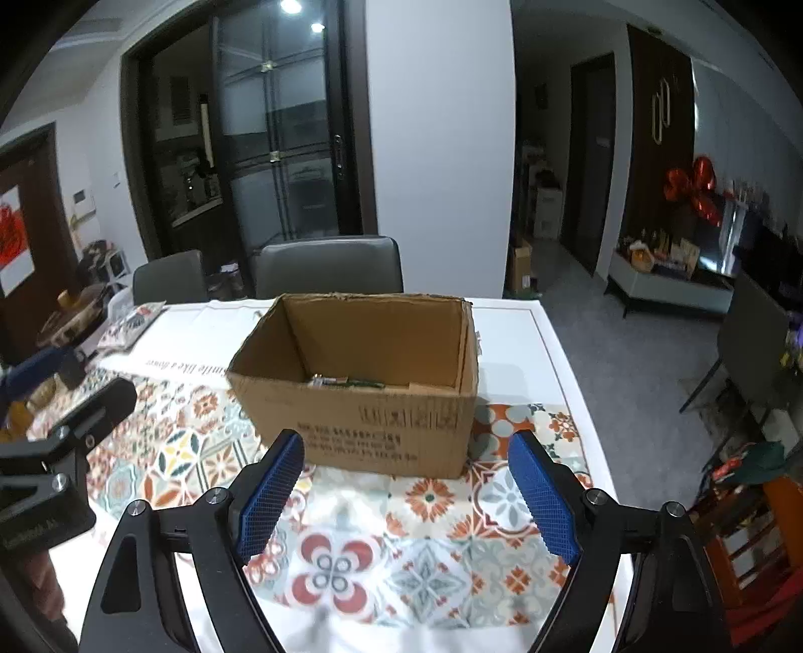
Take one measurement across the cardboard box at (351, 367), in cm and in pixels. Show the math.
True size ≈ 20.3 cm
Edge pixels: (345, 469), (357, 293)
Size in pixels = √((357 − 345)² + (469 − 293)²) = 176 px
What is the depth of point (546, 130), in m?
2.713
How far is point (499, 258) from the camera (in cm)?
135.7
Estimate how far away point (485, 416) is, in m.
0.397
